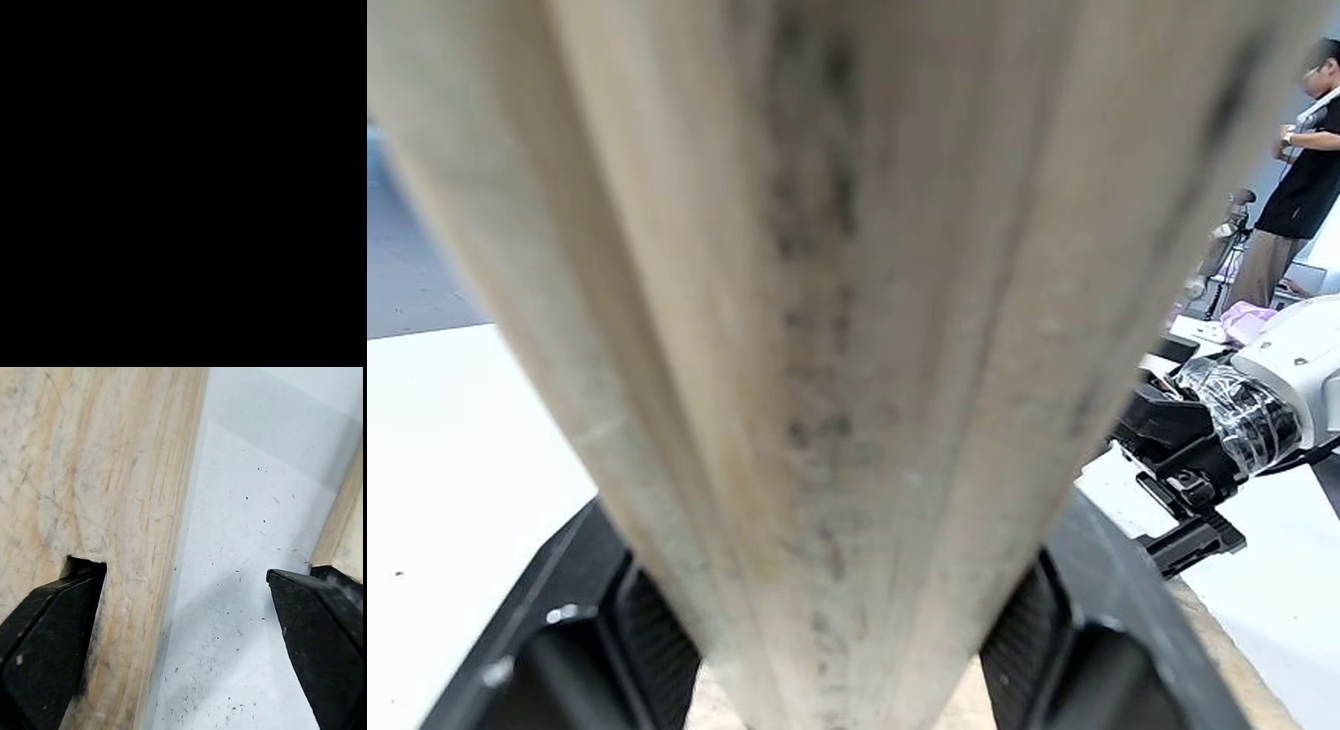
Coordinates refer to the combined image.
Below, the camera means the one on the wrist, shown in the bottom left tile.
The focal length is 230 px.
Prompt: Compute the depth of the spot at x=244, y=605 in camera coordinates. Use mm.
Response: I'd say 104 mm.

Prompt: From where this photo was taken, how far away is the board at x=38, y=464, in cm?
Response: That's 9.2 cm.

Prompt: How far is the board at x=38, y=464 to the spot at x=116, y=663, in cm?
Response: Just about 7.9 cm.

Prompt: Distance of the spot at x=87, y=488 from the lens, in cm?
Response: I'd say 9.0 cm.

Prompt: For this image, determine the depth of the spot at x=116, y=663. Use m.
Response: About 0.075 m.

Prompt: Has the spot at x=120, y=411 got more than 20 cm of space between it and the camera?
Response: no

